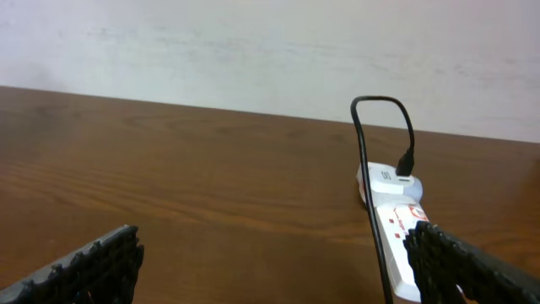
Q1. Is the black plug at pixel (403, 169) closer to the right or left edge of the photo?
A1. right

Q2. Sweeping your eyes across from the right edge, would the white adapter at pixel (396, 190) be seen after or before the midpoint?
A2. before

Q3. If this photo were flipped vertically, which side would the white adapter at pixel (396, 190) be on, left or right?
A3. right

